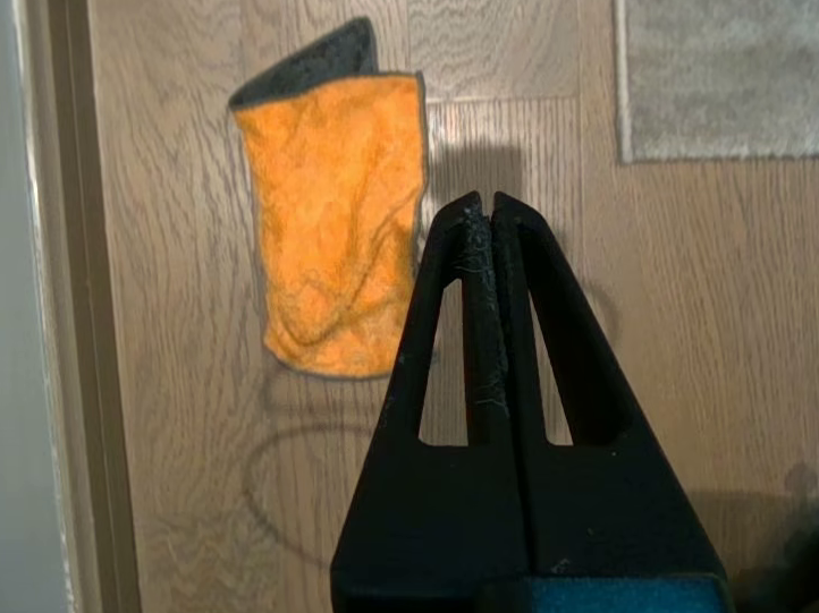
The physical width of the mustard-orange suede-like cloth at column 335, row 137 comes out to 11.7 centimetres.
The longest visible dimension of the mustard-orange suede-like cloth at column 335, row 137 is 22.3 centimetres.
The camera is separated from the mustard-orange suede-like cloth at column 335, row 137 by 54.9 centimetres.
